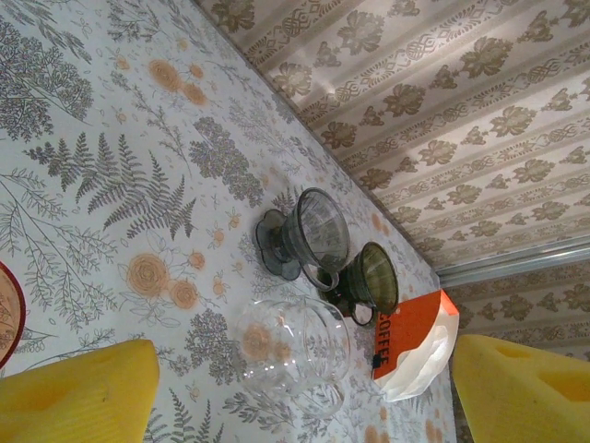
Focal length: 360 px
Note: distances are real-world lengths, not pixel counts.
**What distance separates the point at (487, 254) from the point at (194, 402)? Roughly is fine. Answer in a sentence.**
The distance is about 34 in.

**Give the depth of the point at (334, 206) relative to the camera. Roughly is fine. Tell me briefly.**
Around 19 in.

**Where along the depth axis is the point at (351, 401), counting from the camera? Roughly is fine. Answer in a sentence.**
I'd say 20 in.

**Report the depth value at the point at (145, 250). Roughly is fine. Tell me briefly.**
About 13 in.

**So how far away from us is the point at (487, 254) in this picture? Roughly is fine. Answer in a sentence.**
The depth is 37 in.

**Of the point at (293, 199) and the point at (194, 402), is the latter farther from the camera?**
no

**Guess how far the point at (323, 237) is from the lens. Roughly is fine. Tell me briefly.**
Roughly 19 in from the viewpoint.

